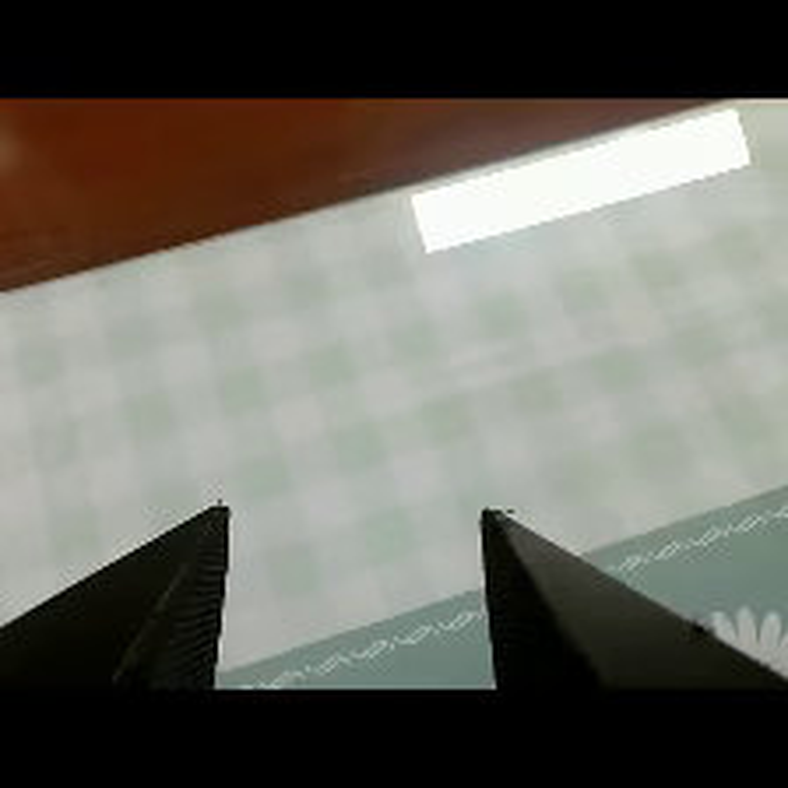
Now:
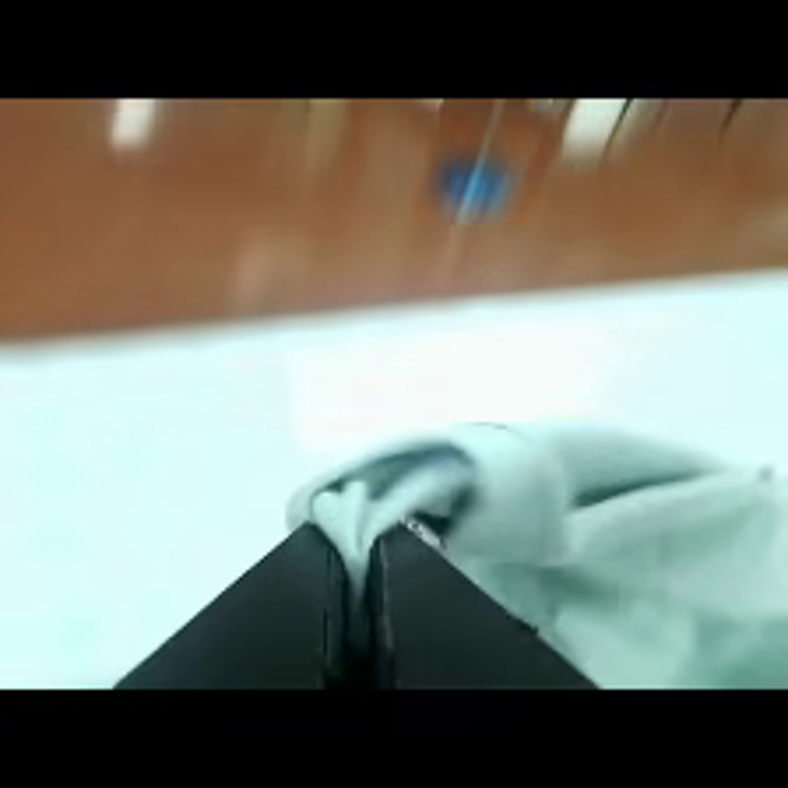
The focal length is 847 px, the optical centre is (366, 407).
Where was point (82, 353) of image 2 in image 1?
[159, 290]
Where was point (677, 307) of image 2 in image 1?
out of view
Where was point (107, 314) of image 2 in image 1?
[180, 238]
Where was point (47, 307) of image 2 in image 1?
[115, 239]
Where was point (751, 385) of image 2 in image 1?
out of view
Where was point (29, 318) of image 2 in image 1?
[98, 255]
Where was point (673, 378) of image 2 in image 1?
out of view
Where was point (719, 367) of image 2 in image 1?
out of view
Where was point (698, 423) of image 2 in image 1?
out of view
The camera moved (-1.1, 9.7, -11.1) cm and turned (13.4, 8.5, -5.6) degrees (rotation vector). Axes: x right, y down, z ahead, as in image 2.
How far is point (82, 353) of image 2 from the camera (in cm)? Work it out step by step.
Match in image 1: (159, 290)
Lens distortion: small
With the camera's turn undone = (159, 290) rotated by (-13.4, -8.5, 5.6) degrees = (25, 461)
Disparity in y = 461 − 353 = 108 px
Pixels from centre = 461 − 407 = 54 px
Depth = (focal length × move down − pixels from centre × move ahead) / disparity = (847 × 9.7 − 54 × (-11.1)) / 108 = (8215.9 − (-599.4)) / 108 = 8815.3 / 108 = 81.6 cm
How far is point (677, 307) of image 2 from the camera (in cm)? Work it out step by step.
Match in image 1: out of view, so can't triangulate
Depth by eye ≈ 104.3 cm
